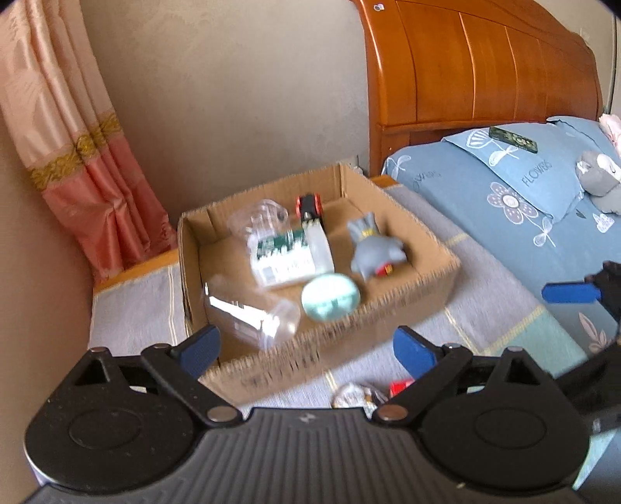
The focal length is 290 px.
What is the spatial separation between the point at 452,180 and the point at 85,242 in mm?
946

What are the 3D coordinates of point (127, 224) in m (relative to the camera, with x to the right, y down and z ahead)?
(-0.413, -0.083, 0.569)

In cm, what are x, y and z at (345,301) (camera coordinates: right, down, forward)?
(3.8, 4.1, 29.0)

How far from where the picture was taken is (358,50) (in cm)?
73.6

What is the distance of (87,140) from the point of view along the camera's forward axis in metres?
0.409

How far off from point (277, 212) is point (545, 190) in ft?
2.192

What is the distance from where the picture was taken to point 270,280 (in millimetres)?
303

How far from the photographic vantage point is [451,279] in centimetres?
25.7

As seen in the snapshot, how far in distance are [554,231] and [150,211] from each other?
1.016m

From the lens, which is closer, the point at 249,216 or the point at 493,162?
the point at 249,216

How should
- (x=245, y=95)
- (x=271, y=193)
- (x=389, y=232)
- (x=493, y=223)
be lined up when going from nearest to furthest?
(x=389, y=232) < (x=271, y=193) < (x=493, y=223) < (x=245, y=95)

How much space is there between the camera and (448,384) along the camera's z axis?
7.1 cm

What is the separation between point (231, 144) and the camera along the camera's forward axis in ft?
2.780

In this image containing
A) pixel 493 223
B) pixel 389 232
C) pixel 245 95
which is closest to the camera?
pixel 389 232

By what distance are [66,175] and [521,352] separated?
2.244 feet

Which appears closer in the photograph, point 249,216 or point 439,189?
point 249,216

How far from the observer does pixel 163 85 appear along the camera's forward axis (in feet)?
2.127

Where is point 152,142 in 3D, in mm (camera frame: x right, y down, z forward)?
(-481, -368, 747)

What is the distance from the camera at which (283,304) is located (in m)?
0.257

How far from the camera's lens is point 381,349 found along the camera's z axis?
279mm

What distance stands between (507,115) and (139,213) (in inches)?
50.45

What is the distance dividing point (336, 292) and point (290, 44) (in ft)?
2.563

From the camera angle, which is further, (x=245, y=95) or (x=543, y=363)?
(x=245, y=95)
